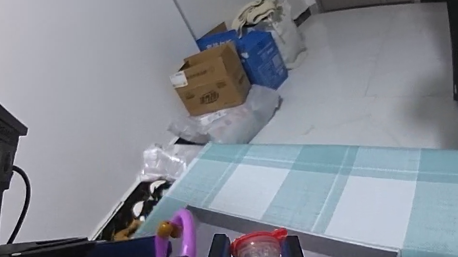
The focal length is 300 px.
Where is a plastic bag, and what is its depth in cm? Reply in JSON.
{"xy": [234, 126], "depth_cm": 111.7}
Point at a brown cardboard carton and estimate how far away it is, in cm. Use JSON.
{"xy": [211, 80], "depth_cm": 112.4}
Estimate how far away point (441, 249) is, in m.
0.19
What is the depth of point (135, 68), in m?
1.09
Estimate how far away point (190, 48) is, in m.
1.30
